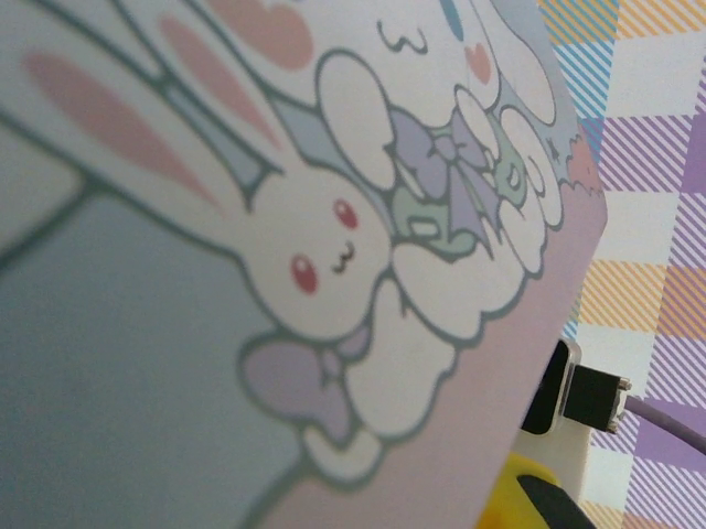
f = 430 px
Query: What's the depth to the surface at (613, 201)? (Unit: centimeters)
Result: about 53.9 cm
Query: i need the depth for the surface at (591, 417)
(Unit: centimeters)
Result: about 16.9 cm
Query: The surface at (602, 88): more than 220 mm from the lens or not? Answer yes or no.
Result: yes
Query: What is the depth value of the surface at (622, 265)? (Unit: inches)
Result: about 21.6 in
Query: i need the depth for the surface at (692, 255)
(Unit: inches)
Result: about 20.3 in
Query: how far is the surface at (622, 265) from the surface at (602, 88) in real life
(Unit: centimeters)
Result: about 22.1 cm
